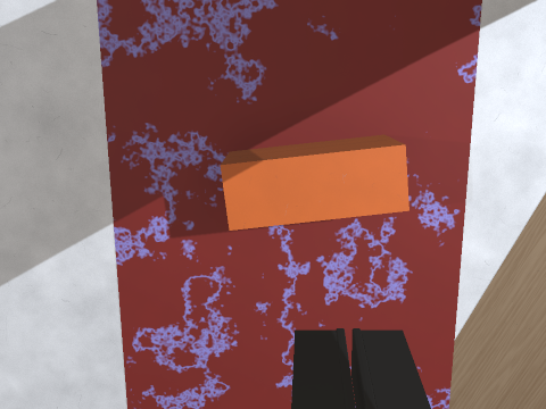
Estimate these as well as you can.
Question: From this vantage point, how far off is the block at (x=315, y=182)? Roughly is fine. Reply in plain English.
Answer: Maybe 35 cm.

Question: Estimate the camera's range to pixel (x=81, y=205). Roughly is fine. Reply in plain English.
Answer: Somewhere near 42 cm.

Question: what is distance of pixel (x=461, y=122) to the camera
Roughly is fine. Reply in plain English.
Answer: Its depth is about 41 cm.

Question: How far into the scene is pixel (x=220, y=282), counting from the camera? Roughly is fine. Reply in plain English.
Answer: Somewhere near 44 cm.

Question: What's the depth to pixel (x=61, y=64)? Roughly is fine. Reply in plain English.
Answer: The camera is 40 cm from pixel (x=61, y=64).

Question: Measure the straight-line distance from pixel (x=81, y=205) to the block at (x=315, y=182). Roughly is fine. Reply in plain English.
Answer: Close to 20 cm.

